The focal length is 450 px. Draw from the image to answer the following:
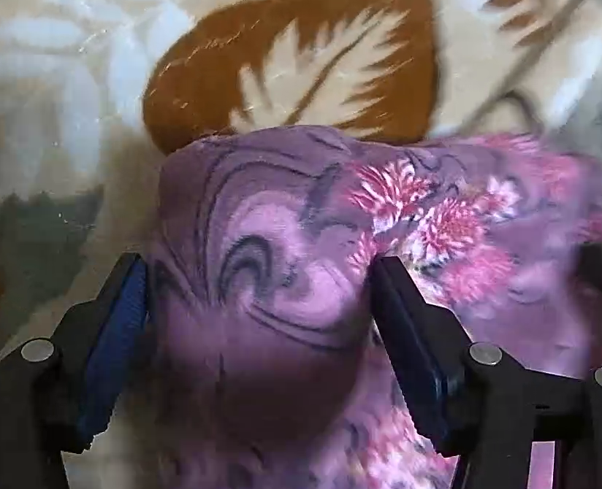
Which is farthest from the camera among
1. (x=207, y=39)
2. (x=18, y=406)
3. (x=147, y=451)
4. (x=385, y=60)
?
(x=385, y=60)

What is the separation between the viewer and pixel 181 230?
10.6 cm

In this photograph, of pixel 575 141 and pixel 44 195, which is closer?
pixel 44 195

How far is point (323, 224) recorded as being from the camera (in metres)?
0.109

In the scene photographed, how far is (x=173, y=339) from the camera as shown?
0.352 feet

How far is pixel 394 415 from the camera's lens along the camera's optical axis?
120 millimetres

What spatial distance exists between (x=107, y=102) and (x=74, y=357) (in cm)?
10.8

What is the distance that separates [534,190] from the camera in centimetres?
15.1

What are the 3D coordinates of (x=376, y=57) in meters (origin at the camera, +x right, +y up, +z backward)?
(0.037, 0.087, -0.199)

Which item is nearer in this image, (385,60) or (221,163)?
(221,163)

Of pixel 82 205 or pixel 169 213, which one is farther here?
pixel 82 205

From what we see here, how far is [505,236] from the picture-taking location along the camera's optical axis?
146 millimetres

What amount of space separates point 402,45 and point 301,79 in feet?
0.208

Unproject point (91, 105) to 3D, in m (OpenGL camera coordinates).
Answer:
(-0.077, 0.049, -0.147)

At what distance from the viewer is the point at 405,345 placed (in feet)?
0.311

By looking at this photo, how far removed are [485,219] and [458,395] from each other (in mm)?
80

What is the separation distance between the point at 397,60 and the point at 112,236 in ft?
0.507

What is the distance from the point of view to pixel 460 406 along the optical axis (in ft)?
0.250

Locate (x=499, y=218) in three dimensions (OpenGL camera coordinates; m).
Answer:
(0.068, 0.007, -0.144)

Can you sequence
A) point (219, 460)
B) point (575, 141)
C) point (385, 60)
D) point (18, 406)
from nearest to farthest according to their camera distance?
point (18, 406) → point (219, 460) → point (385, 60) → point (575, 141)

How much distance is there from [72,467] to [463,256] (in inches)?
5.67

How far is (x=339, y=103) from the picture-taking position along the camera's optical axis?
0.188 meters

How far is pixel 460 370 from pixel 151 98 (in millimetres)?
140
